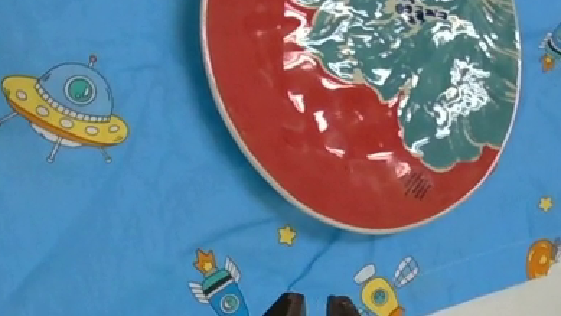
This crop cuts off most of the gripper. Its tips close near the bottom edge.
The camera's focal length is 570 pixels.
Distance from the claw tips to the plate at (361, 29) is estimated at 9 inches.
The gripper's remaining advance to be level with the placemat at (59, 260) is 4 inches.
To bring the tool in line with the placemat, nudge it left.
